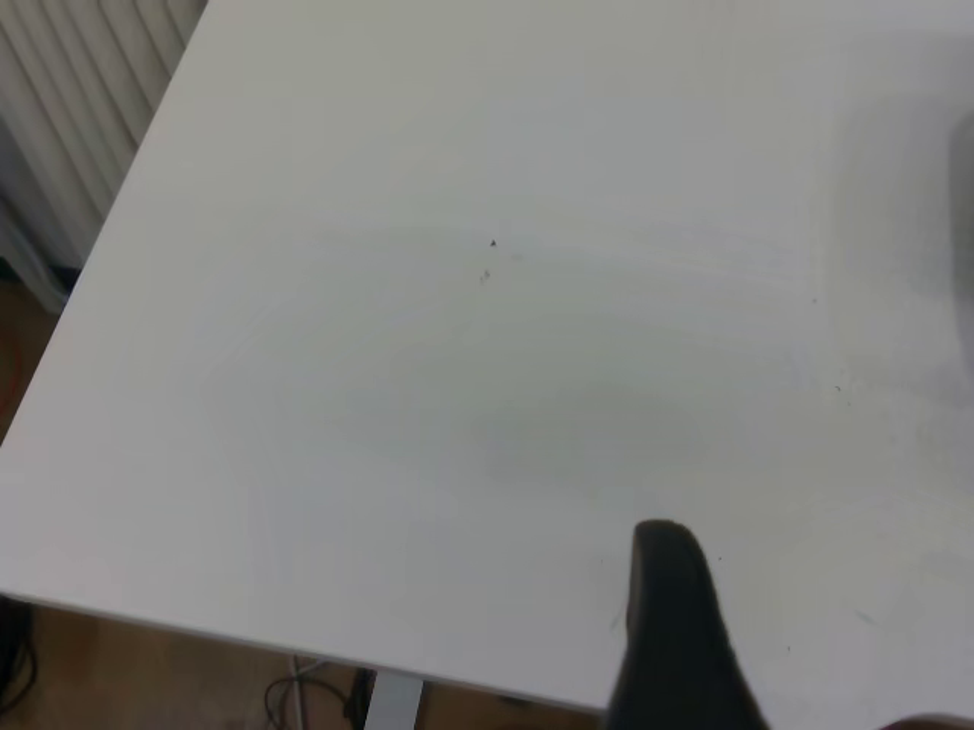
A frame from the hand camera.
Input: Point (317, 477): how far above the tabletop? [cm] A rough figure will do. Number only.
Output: 0
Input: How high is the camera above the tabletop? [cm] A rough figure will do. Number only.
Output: 41
